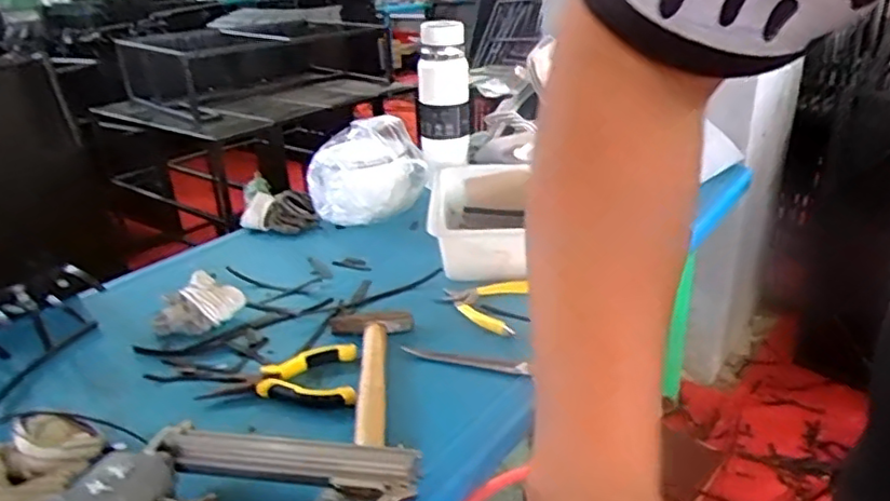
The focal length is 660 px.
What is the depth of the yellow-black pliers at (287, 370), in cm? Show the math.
Edges: (196, 397), (357, 397)
Actual span across the view: about 15.8 cm
Span in the image = 357 - 196 = 161 px
Depth = focal length * actual span / span in the image = 660 * 15.8 / 161 = 64.8 cm
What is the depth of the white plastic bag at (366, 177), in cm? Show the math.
Edges: (306, 172), (428, 172)
Actual span across the view: about 19.6 cm
Span in the image = 428 - 306 = 122 px
Depth = focal length * actual span / span in the image = 660 * 19.6 / 122 = 106.0 cm
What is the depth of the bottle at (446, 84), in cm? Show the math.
Edges: (443, 20), (443, 165)
Actual span across the view: about 24.0 cm
Span in the image = 165 - 20 = 145 px
Depth = focal length * actual span / span in the image = 660 * 24.0 / 145 = 109.2 cm
